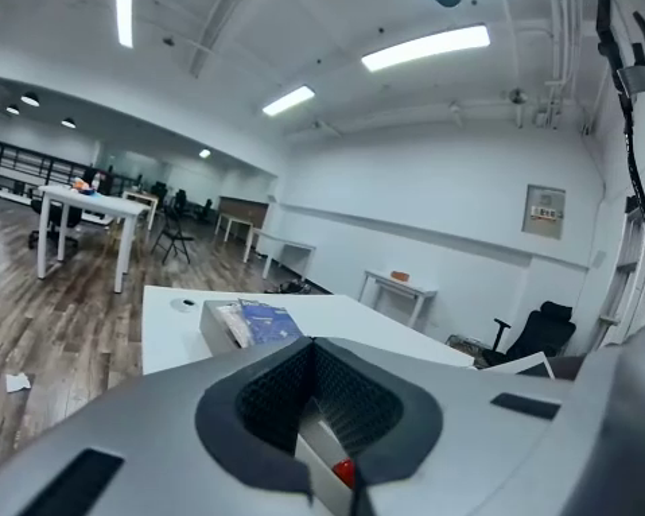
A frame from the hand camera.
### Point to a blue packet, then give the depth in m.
(271, 325), 0.29 m

